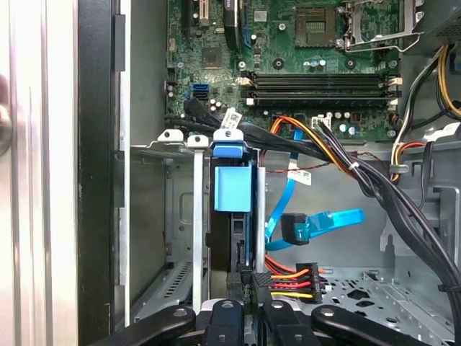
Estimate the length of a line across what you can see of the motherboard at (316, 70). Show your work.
True span ≈ 24.0 cm
Edge pixels: (168, 69), (398, 71)
Span in pixels = √((398 − 168)² + (71 − 69)²) = 230 px
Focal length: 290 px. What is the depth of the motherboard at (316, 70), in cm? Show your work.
Distance from the camera = focal length × true span / span in pixels = 290 × 24.0 / 230 = 30.3 cm
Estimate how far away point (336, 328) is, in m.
0.102
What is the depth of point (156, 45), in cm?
26.9
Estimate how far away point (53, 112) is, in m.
0.339
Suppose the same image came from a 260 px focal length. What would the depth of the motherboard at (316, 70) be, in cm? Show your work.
Distance from the camera = focal length × true span / span in pixels = 260 × 24.0 / 230 = 27.1 cm
